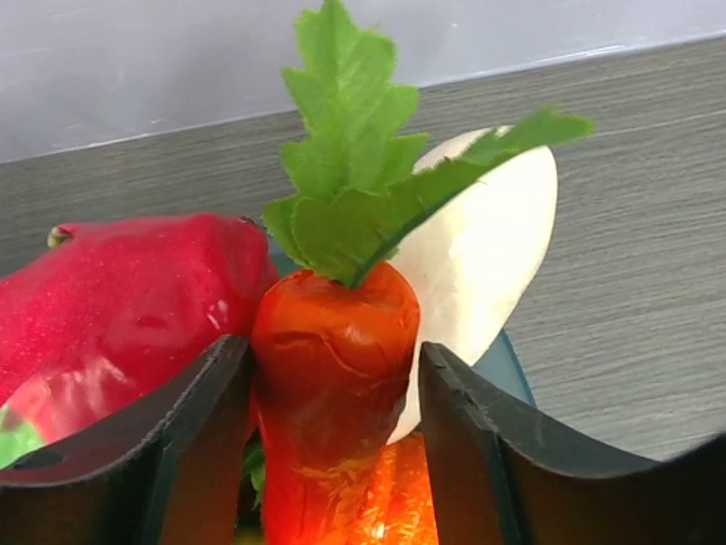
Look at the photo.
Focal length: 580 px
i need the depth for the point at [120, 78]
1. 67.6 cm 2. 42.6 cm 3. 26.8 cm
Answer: 3
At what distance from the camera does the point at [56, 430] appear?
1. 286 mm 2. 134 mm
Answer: 2
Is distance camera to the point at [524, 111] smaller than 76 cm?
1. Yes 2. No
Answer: 1
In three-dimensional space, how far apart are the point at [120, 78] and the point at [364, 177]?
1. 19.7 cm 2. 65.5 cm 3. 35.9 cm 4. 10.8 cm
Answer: 1
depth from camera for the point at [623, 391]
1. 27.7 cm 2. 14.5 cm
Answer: 1
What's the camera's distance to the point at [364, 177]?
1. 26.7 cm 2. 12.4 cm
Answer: 2
